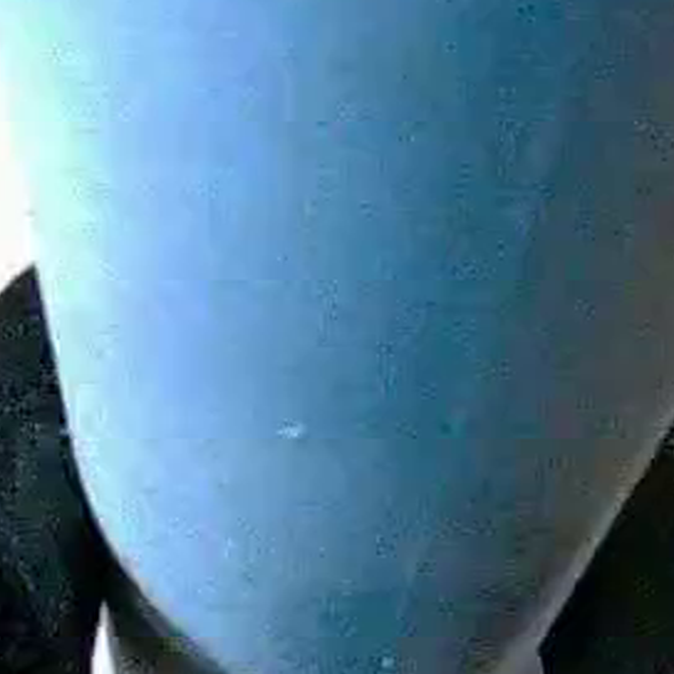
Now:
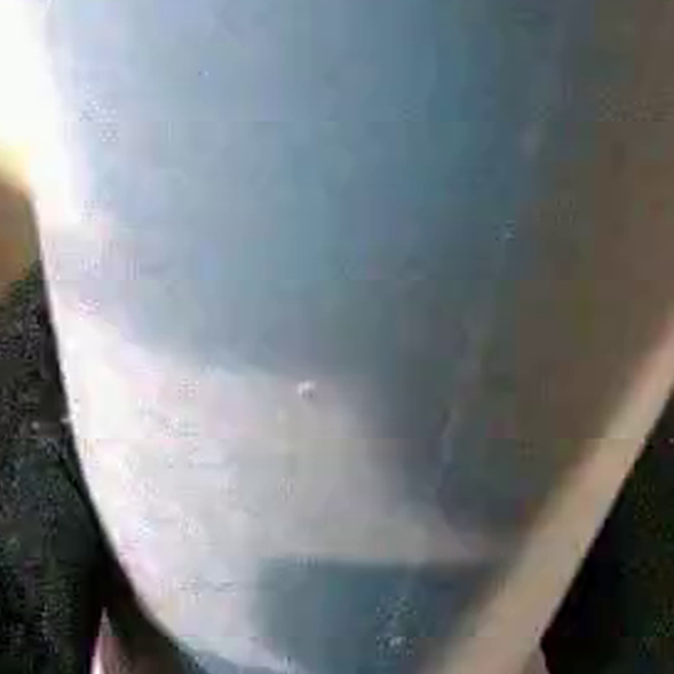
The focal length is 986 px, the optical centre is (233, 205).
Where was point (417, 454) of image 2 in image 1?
moved
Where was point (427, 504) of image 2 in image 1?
moved
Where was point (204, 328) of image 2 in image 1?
moved
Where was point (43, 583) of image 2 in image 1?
on the gripper
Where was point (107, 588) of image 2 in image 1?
on the gripper
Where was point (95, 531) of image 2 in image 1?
on the gripper
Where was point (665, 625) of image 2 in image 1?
on the gripper
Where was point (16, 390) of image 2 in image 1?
on the gripper
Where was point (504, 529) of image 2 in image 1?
on the gripper
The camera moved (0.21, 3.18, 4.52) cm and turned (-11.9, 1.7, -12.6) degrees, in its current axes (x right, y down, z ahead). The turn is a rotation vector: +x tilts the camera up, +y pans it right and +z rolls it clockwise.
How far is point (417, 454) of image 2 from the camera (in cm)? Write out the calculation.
In image 1: it moved, so can't triangulate
Depth by eye ~ 5.7 cm
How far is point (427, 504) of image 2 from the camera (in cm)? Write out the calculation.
In image 1: it moved, so can't triangulate
Depth by eye ~ 5.9 cm
